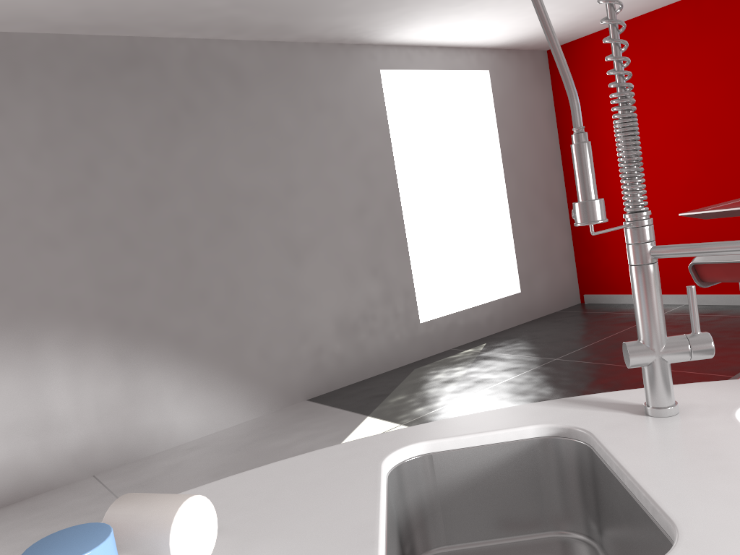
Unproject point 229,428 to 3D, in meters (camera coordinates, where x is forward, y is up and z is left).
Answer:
(4.31, -1.02, 0.95)

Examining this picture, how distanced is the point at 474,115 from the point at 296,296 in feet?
9.03

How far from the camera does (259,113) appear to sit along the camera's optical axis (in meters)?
4.52

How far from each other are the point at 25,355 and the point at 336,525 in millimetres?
3407

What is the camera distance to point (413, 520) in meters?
1.02

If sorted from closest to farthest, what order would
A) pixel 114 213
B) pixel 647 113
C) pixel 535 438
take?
1. pixel 535 438
2. pixel 114 213
3. pixel 647 113

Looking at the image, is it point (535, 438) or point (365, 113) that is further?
point (365, 113)

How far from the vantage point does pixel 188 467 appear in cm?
369

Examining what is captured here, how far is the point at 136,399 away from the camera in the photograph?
3.98 meters

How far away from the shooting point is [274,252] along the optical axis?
457 centimetres

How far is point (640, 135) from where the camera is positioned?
19.2 ft

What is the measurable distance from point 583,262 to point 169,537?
6.40 meters

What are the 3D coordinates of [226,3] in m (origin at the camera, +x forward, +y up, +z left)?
(3.72, 1.59, 0.83)

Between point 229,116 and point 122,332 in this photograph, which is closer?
point 122,332

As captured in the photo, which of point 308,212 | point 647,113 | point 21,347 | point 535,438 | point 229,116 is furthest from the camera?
point 647,113

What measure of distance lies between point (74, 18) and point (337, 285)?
2436 mm

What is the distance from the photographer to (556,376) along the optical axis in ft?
14.0

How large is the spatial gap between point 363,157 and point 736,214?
2.73m

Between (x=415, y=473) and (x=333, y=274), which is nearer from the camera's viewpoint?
(x=415, y=473)

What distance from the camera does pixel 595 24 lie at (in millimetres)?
5717

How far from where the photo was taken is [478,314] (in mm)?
5795

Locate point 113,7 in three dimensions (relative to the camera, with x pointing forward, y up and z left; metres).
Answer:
(3.51, 1.48, 1.41)

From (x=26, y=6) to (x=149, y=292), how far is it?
1.71 meters
